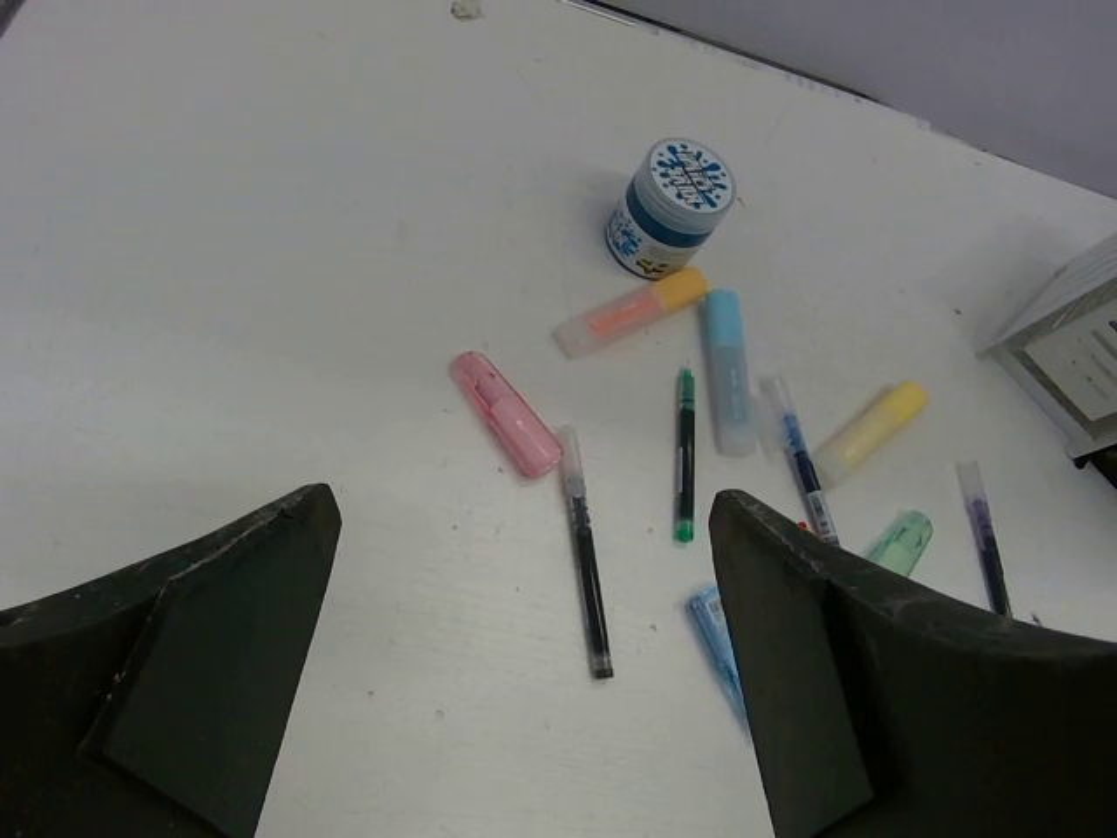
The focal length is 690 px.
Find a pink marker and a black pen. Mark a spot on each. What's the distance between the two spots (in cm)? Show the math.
Pink marker: at (507, 412), depth ≈ 39.3 cm
Black pen: at (585, 559), depth ≈ 37.9 cm
Difference in the image plane ≈ 9.2 cm
Depth difference = 39.3 - 37.9 = 1.4 cm
Straight-line distance = √(difference in the image plane² + depth difference²) = √(9.2² + 1.4²) = 9.3 cm
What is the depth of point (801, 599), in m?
0.096
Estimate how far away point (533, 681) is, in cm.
35.1
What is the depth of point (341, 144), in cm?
45.4
